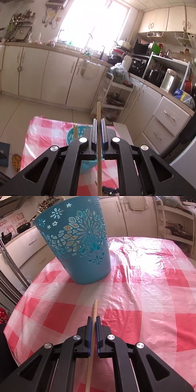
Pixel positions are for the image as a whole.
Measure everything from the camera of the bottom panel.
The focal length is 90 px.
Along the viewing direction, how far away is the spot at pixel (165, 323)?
3.8 inches
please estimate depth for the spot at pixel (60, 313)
6.1 inches
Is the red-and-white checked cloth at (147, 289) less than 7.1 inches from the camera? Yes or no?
yes
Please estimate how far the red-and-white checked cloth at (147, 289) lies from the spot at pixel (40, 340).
8.1 inches
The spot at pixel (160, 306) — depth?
4.5 inches
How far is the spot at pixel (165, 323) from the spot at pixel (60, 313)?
6.7 inches
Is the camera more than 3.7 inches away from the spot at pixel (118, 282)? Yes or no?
yes
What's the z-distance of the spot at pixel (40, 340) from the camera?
4.9 inches
